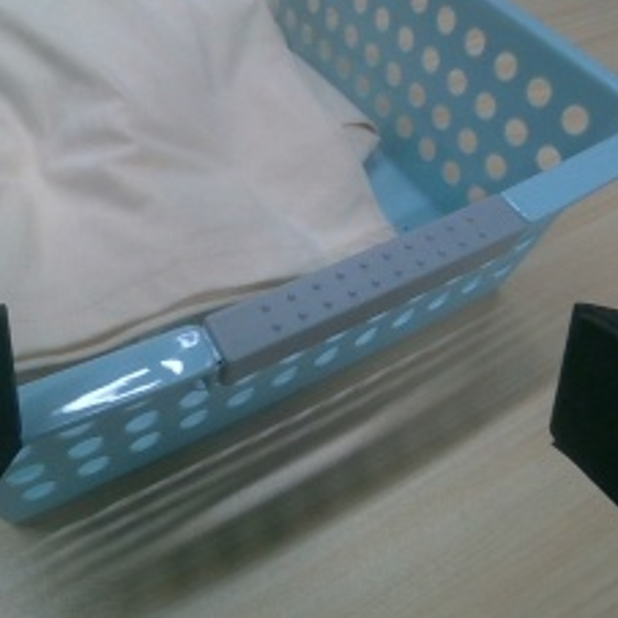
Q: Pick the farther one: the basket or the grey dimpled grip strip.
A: The basket.
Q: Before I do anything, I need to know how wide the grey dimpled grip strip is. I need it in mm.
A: 13 millimetres.
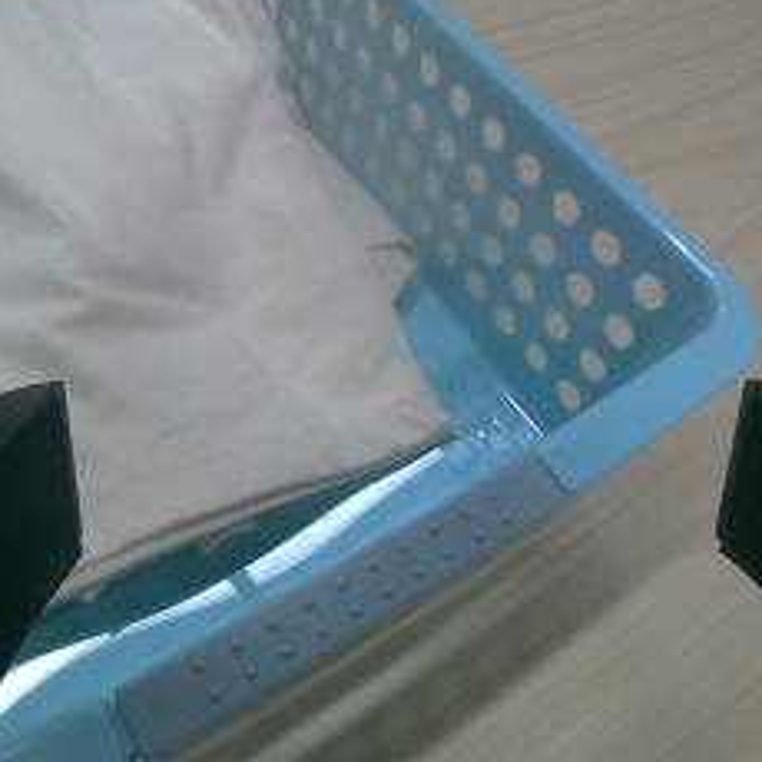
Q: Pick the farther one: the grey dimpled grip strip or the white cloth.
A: The white cloth.
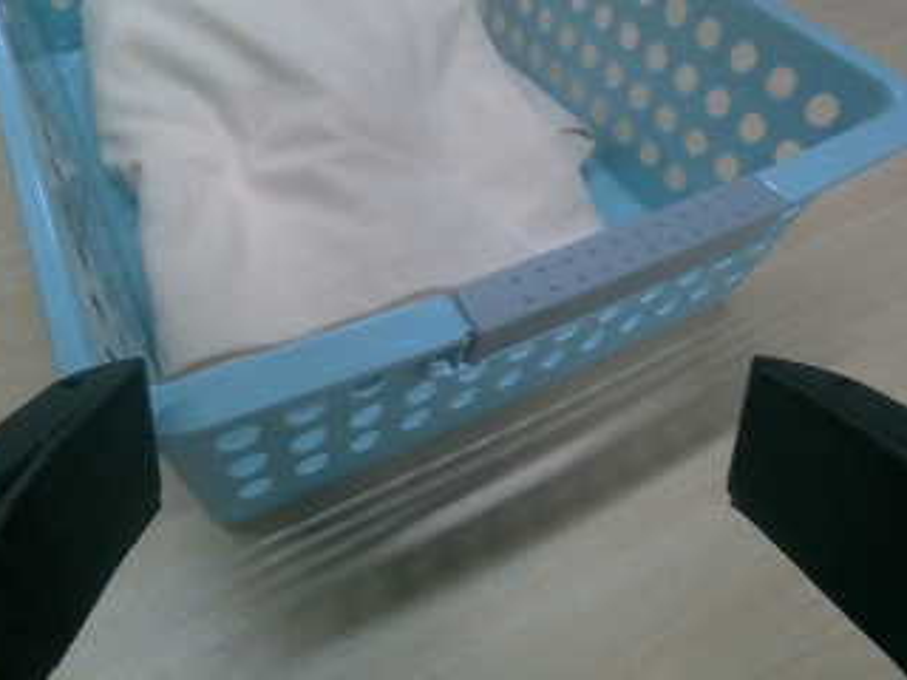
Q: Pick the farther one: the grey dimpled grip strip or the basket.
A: The basket.
